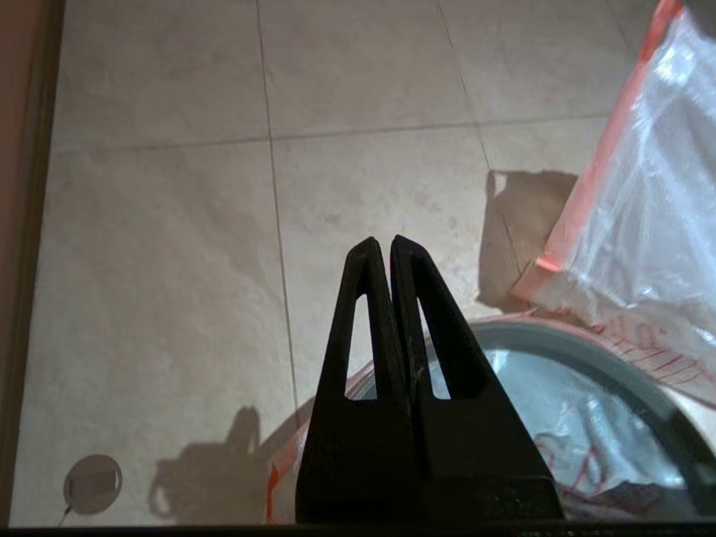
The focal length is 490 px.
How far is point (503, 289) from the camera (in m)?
0.639
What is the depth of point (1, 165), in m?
0.568
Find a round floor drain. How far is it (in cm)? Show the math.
Position in the image: (95, 479)
Endpoints: (74, 465), (111, 503)
Span in pixels = sqrt((111 - 74)^2 + (503 - 465)^2) = 53 px
Physical span ≈ 5.9 cm
Distance = focal length * physical span / span in pixels = 490 * 5.9 / 53 = 54.5 cm
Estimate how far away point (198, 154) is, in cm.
70.2
